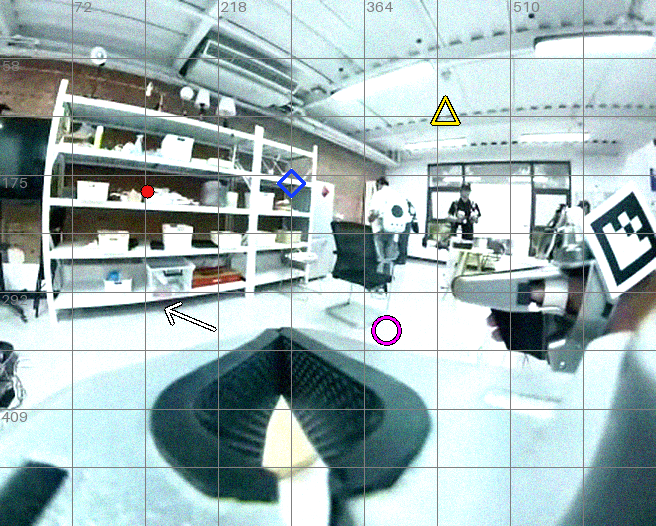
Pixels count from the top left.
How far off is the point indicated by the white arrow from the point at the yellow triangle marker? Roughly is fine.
The vector from the point at the yellow triangle marker to the point indicated by the white arrow has a length of 5.4 metres.

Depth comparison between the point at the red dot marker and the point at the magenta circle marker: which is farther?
Comparing how far the point at the red dot marker and the point at the magenta circle marker are from the camera, the farther is the point at the magenta circle marker.

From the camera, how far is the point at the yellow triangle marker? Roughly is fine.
Relative to the camera, the point at the yellow triangle marker sits at a depth of 3.6 metres.

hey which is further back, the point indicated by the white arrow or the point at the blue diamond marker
In this photo, of the point indicated by the white arrow and the point at the blue diamond marker, the more distant one is the point at the blue diamond marker.

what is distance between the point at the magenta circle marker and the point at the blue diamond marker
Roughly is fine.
A string stretched from the point at the magenta circle marker to the point at the blue diamond marker would measure 2.2 metres.

